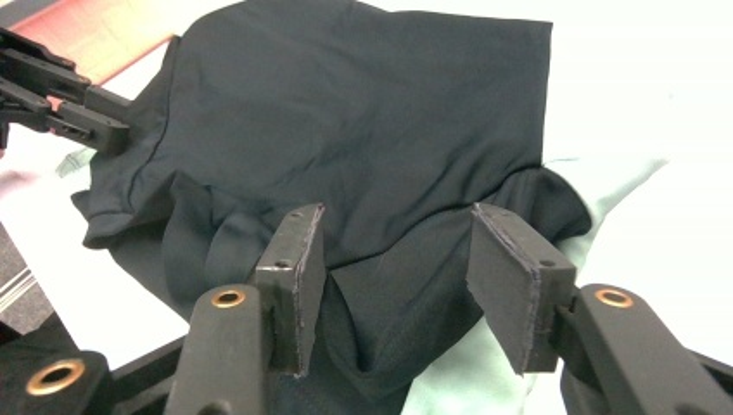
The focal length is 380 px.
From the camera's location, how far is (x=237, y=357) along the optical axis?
0.05 metres

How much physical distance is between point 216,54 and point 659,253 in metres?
0.29

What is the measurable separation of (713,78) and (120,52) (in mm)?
471

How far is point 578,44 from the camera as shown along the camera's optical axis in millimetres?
244

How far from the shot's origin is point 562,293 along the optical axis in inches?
2.72

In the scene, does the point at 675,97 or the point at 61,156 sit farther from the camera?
the point at 61,156

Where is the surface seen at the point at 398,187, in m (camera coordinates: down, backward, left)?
(-0.010, -0.189, -0.016)

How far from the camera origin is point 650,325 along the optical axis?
0.194 ft

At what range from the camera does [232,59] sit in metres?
0.27

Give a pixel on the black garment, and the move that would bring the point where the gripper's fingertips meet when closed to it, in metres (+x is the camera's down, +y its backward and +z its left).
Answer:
[363,156], offset (-0.034, -0.096, 0.010)

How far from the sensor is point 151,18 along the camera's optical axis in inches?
14.93

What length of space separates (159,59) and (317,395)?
377 millimetres

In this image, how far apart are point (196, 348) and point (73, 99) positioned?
29.8 centimetres

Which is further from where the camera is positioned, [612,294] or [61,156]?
[61,156]

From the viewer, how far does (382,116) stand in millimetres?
218

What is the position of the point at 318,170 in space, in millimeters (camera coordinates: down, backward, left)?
(-20, -211, 26)

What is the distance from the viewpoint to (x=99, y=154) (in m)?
0.26
